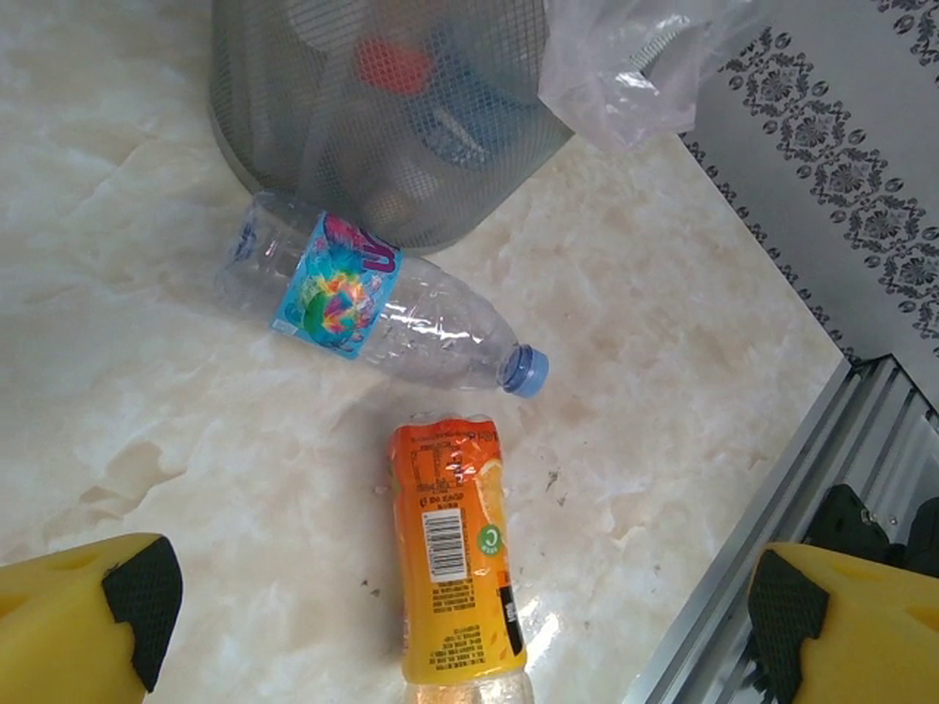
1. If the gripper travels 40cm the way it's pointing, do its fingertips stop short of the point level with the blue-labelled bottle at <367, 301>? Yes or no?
No
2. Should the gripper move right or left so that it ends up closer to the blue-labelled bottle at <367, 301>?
left
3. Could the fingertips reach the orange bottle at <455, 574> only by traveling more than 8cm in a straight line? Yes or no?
Yes
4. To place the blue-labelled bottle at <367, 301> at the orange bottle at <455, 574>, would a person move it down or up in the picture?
down
